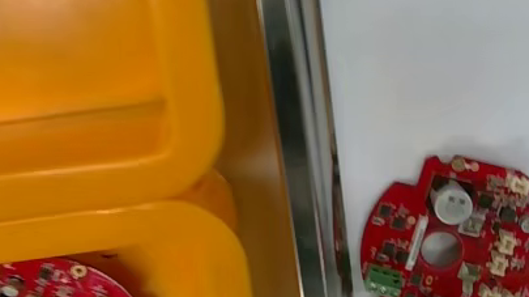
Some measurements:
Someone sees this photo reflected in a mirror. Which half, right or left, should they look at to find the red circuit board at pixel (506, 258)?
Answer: left
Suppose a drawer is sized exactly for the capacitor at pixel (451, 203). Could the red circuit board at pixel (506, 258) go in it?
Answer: no
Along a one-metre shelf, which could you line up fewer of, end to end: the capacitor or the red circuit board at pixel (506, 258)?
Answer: the red circuit board
